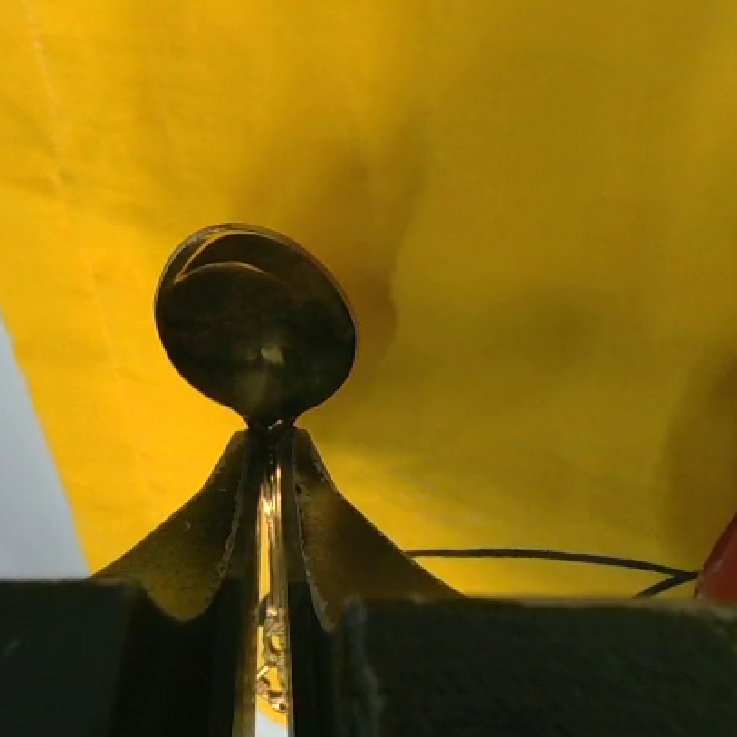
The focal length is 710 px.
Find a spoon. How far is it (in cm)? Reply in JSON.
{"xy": [252, 317], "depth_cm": 12.4}
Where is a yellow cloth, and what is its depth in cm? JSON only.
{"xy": [567, 136], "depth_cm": 9.4}
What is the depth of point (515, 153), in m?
0.10
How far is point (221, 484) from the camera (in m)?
0.11
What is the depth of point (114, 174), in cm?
14.7
